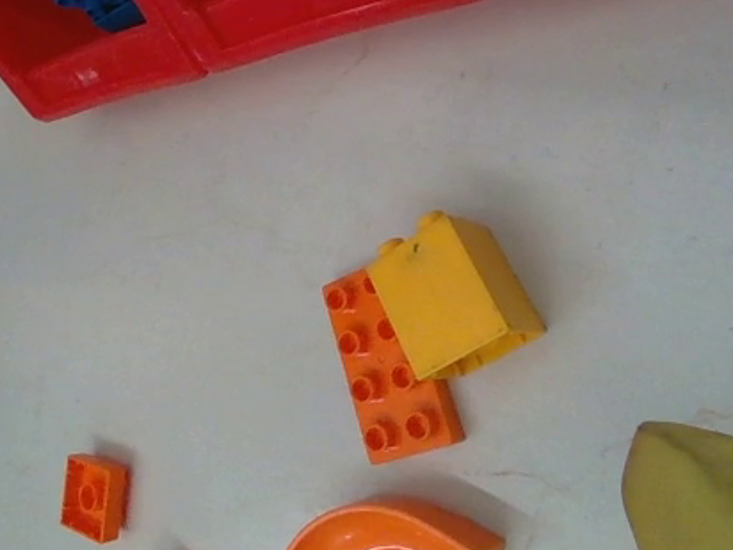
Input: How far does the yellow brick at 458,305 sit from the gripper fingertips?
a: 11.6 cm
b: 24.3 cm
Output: a
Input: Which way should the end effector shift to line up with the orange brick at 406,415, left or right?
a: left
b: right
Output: b
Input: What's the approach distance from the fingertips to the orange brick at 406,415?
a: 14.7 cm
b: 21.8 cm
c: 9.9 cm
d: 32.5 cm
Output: c
